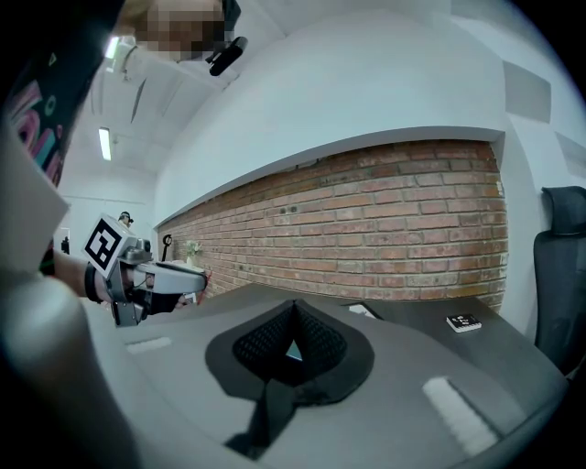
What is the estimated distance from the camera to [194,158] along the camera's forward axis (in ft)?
3.976

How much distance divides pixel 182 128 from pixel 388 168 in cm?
344.7

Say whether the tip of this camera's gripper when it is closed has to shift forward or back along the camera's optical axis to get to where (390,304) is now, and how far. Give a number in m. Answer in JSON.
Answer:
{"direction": "forward", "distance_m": 0.336}

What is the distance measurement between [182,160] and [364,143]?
2.234 meters

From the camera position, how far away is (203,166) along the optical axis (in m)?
1.054

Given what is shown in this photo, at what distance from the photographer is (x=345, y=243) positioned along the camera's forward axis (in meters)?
0.584

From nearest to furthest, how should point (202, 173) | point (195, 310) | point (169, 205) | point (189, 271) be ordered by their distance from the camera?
point (189, 271) → point (195, 310) → point (202, 173) → point (169, 205)

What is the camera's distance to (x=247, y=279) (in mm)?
901

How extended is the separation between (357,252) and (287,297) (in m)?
0.394

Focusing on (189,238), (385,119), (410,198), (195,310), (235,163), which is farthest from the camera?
(189,238)

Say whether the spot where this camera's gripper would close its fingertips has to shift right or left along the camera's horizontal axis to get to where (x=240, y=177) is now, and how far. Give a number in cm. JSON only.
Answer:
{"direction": "left", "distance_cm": 32.4}

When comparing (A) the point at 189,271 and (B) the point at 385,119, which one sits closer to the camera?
(A) the point at 189,271

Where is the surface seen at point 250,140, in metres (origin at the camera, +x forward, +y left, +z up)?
(0.722, 0.271, 0.558)

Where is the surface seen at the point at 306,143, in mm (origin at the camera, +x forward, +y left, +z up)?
(534, -48, 387)

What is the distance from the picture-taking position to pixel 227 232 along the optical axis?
103.0 cm

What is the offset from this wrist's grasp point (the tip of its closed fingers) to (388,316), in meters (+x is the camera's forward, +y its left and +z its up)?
(0.267, -0.325, -0.233)

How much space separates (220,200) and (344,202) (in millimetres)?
1026

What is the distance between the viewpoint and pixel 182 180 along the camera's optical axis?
1.399m

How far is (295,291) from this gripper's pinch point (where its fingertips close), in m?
0.646

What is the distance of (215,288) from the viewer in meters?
1.149

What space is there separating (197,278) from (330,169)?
65.9 centimetres

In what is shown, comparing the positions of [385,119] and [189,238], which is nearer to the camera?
[385,119]

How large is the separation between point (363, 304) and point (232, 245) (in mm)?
931

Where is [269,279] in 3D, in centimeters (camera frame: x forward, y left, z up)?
(80.0, 15.4, -28.5)

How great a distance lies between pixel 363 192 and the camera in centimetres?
54.7

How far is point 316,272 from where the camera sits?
25.63 inches
